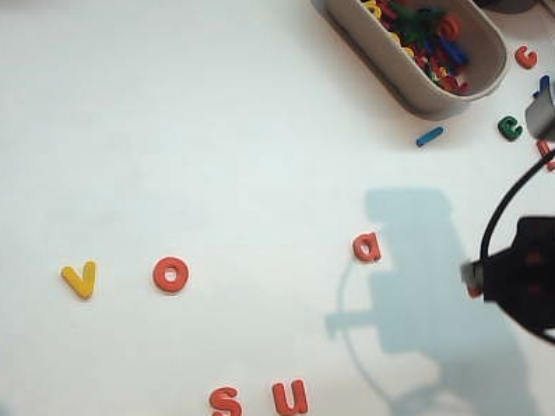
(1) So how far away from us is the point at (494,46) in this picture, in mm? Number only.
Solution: 597
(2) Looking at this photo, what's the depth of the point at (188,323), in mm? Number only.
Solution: 434
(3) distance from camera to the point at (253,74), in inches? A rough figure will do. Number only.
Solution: 21
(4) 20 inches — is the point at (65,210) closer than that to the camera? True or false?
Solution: True.
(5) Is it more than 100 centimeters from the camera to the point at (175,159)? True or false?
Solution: False.
